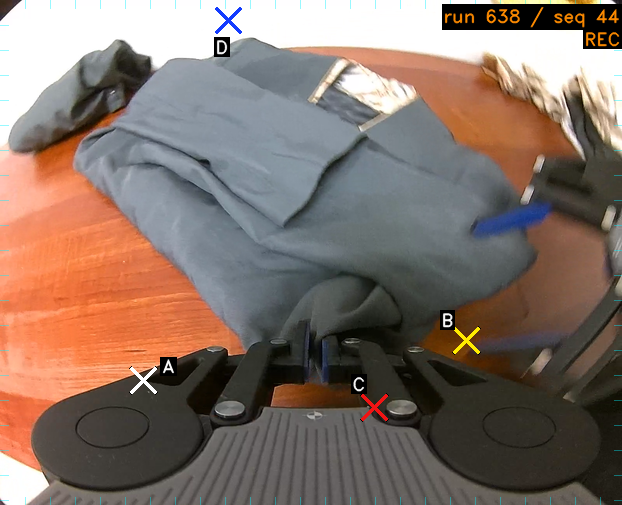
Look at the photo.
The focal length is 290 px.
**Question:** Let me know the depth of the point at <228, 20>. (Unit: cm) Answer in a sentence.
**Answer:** It's about 41 centimetres away.

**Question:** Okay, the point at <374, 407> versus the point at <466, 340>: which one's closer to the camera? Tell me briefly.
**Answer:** the point at <374, 407>

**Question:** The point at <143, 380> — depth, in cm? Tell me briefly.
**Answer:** Somewhere near 7 centimetres.

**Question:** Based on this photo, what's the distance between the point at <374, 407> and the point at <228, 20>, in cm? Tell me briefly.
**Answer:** Just about 63 centimetres.

